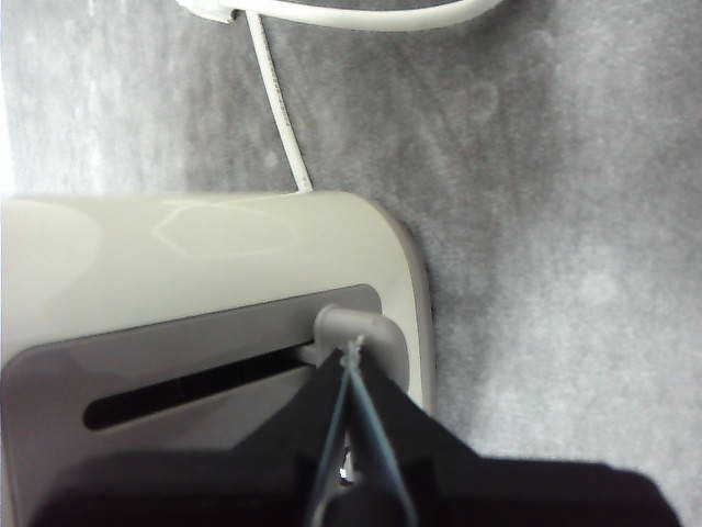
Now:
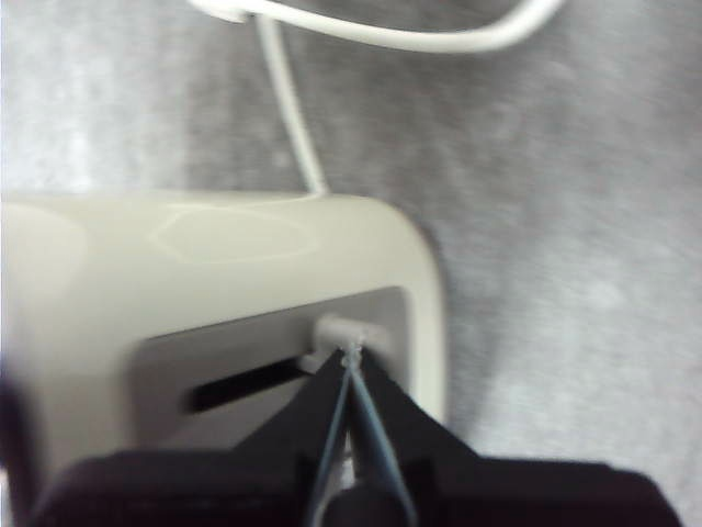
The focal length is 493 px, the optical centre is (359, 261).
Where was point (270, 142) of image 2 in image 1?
[260, 142]
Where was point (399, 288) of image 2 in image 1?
[366, 282]
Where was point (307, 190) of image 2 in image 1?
[294, 188]
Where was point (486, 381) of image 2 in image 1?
[476, 388]
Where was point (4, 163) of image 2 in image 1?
[33, 180]
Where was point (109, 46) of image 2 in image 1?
[117, 59]
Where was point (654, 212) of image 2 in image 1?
[650, 190]
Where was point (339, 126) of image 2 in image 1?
[323, 120]
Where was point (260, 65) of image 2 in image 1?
[249, 64]
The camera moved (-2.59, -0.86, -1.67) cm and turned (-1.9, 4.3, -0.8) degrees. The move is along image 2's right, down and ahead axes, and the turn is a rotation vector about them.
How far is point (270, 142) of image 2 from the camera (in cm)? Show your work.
Same point in image 1: (260, 142)
Lens distortion: small
With the camera's turn undone = (260, 142) rotated by (1.9, -4.3, 0.8) degrees = (222, 121)
Shift in x = 222 - 270 = -48 px
Pixels from centre = 222 - 359 = -137 px
Depth = (focal length * move right - pixels from centre * move ahead) / shift = (493 * (-2.59) - (-137) * (-1.67)) / (-48) = (-1276.87 - 228.79) / (-48) = -1505.66 / (-48) = 31.4 cm
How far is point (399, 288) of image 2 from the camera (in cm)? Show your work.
Same point in image 1: (366, 282)
Lens distortion: small
With the camera's turn undone = (366, 282) rotated by (1.9, -4.3, 0.8) degrees = (329, 265)
Shift in x = 329 - 399 = -70 px
Pixels from centre = 329 - 359 = -30 px
Depth = (focal length * move right - pixels from centre * move ahead) / shift = (493 * (-2.59) - (-30) * (-1.67)) / (-70) = (-1276.87 - 50.1) / (-70) = -1326.97 / (-70) = 19.0 cm
